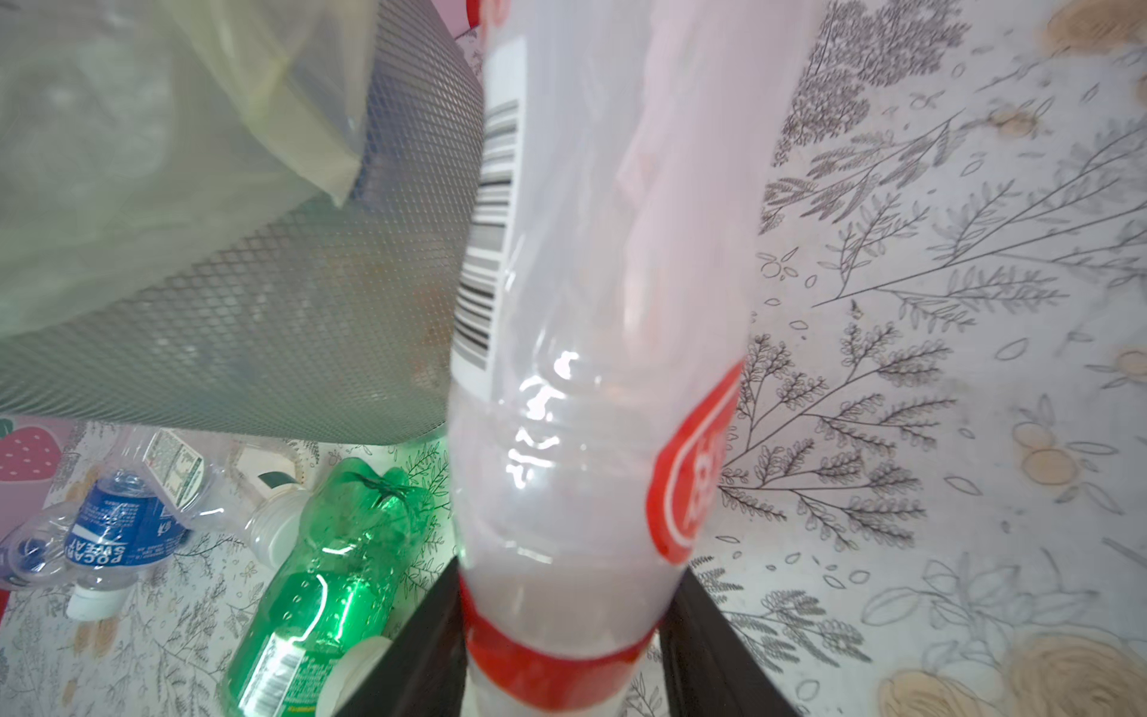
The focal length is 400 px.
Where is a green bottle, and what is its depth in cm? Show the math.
Pixel: (324, 606)
Endpoints: (276, 574), (383, 626)
Size in pixels = sqrt((383 - 276)^2 + (626 - 574)^2) = 119 px
True size ≈ 5.8 cm
Depth = focal length * true size / size in pixels = 400 * 5.8 / 119 = 19.5 cm
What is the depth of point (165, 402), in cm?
13.6
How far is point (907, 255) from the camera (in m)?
0.173
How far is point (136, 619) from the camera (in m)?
0.334
